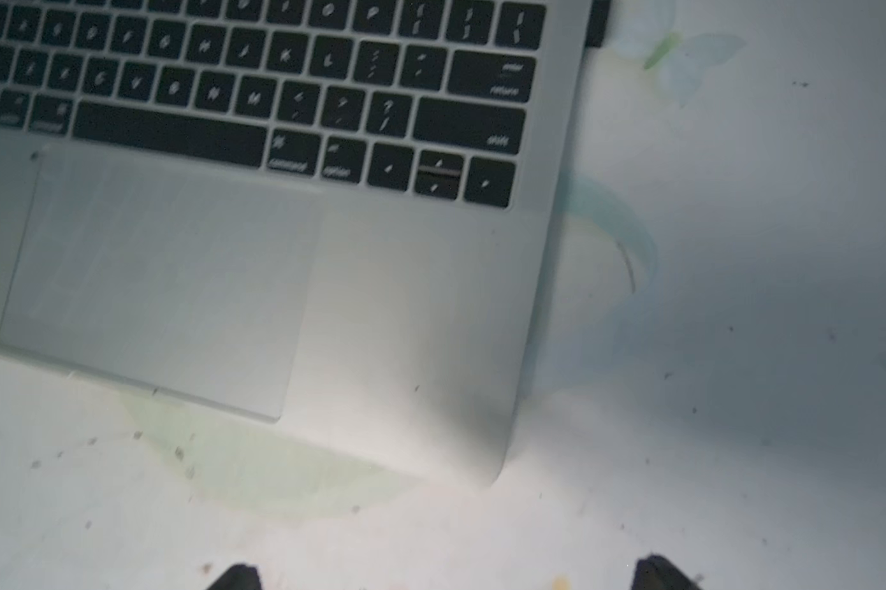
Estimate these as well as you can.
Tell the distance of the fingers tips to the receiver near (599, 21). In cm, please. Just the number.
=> 18.2
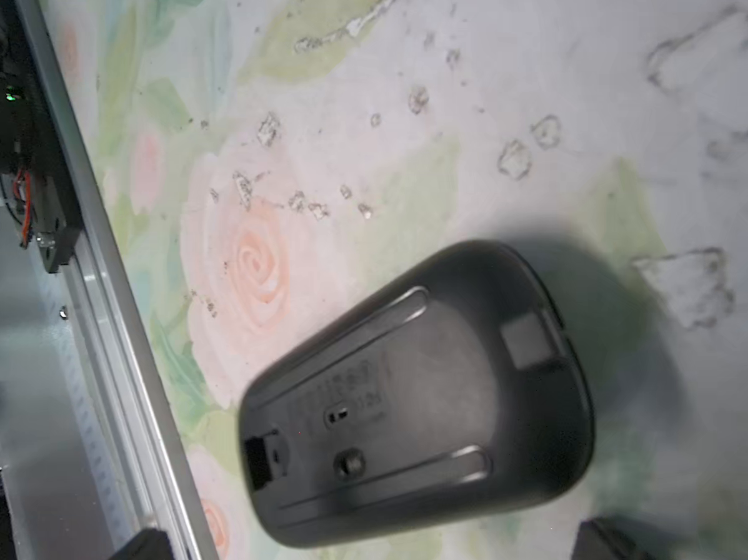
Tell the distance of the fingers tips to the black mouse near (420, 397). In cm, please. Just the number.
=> 3.3
